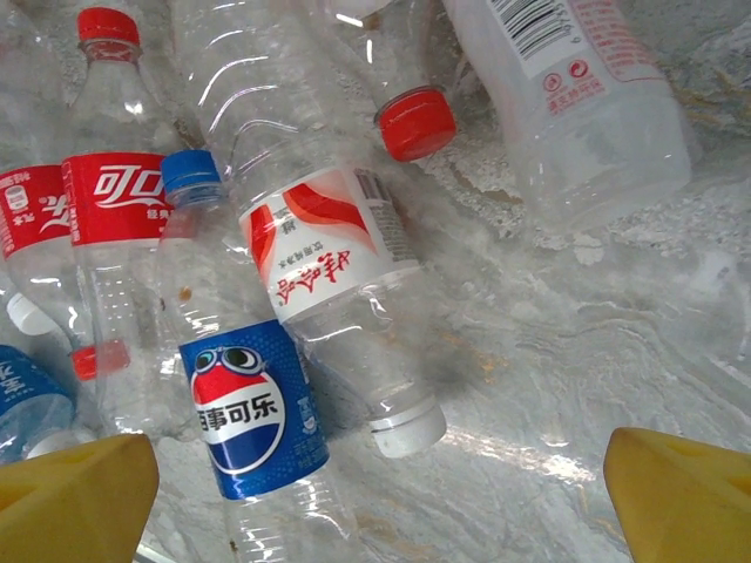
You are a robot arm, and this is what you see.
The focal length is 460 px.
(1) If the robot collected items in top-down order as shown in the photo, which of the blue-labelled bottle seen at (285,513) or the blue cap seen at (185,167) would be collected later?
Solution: the blue-labelled bottle
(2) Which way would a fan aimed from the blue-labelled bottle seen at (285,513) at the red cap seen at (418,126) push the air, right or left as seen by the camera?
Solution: right
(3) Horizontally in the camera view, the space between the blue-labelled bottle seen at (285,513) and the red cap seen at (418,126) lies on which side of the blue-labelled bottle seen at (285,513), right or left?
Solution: right
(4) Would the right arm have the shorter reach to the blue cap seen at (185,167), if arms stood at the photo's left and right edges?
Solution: no
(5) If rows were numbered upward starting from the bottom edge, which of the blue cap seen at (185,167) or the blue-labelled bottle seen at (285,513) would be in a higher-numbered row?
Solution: the blue cap
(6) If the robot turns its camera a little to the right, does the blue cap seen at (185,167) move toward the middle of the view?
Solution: no
